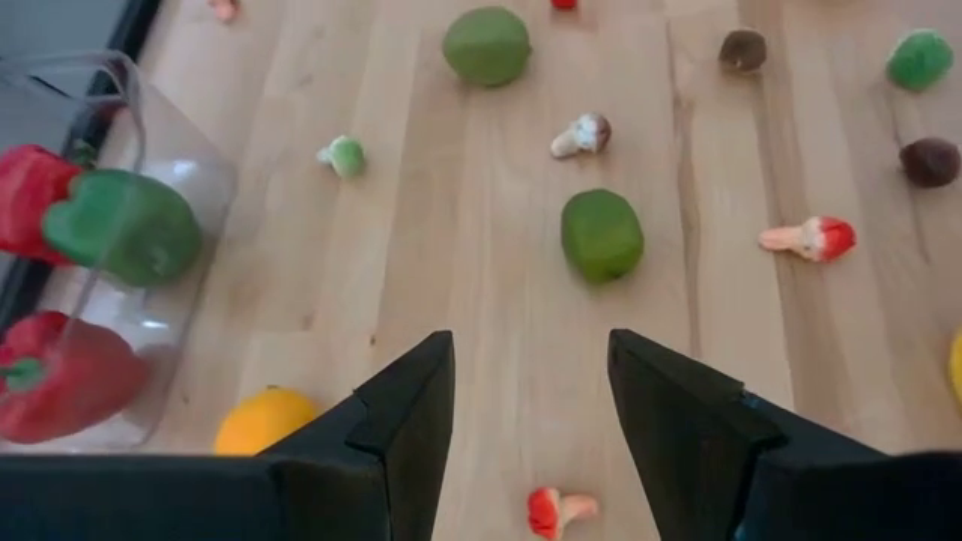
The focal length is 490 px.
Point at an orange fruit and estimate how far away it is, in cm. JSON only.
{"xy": [278, 411], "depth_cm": 26.5}
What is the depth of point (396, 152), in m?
0.361
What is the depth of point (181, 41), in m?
0.475
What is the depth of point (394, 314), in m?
0.314
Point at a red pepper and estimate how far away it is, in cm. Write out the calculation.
Pixel: (75, 374)
Opposite edges: (74, 320), (74, 432)
Span in pixels = 432 − 320 = 112 px
Actual span ≈ 6.7 cm
Depth = focal length × actual span ÷ span in pixels = 490 × 6.7 ÷ 112 = 29.3 cm
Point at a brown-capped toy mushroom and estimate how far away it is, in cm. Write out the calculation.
Pixel: (743, 54)
Opposite edges: (743, 29), (743, 72)
Span in pixels = 72 − 29 = 43 px
Actual span ≈ 2.6 cm
Depth = focal length × actual span ÷ span in pixels = 490 × 2.6 ÷ 43 = 29.6 cm
